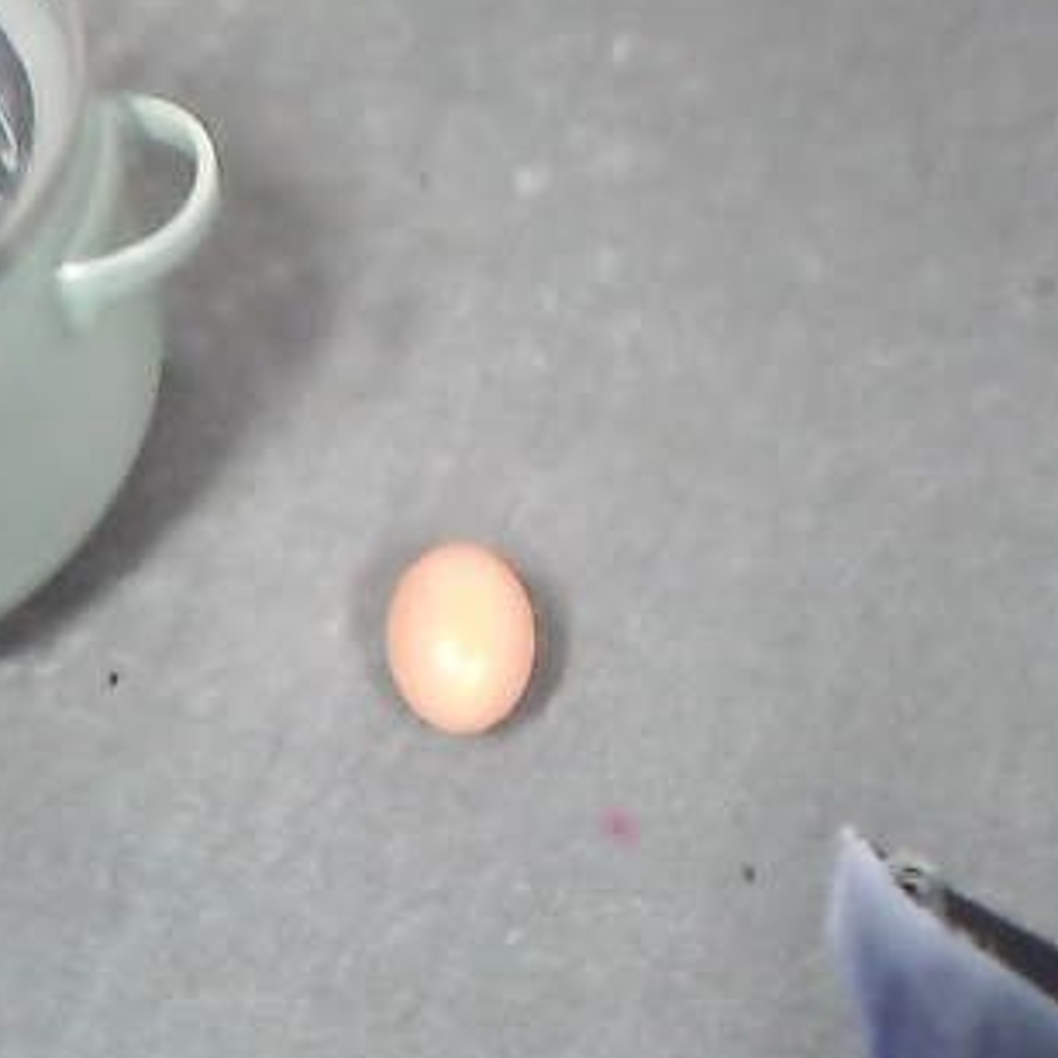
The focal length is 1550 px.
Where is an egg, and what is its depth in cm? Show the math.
Position in the image: (460, 611)
Opposite edges: (461, 542), (461, 732)
Apparent size = 732 − 542 = 190 px
Actual size ≈ 5.6 cm
Depth = focal length × actual size / apparent size = 1550 × 5.6 / 190 = 45.7 cm
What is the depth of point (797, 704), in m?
0.452
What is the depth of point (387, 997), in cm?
41.4
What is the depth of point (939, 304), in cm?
52.9
